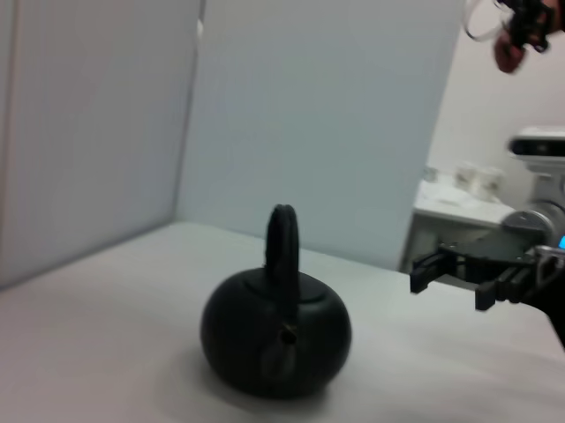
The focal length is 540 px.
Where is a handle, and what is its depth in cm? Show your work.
Location: (283, 244)
Endpoints: (281, 204), (282, 304)
Span in pixels = √((282 − 281)² + (304 − 204)²) = 100 px
True span ≈ 8.3 cm
Depth = focal length × true span ÷ span in pixels = 540 × 8.3 ÷ 100 = 44.8 cm
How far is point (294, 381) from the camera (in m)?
0.421
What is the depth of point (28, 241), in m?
0.599
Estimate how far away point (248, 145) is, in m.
0.907
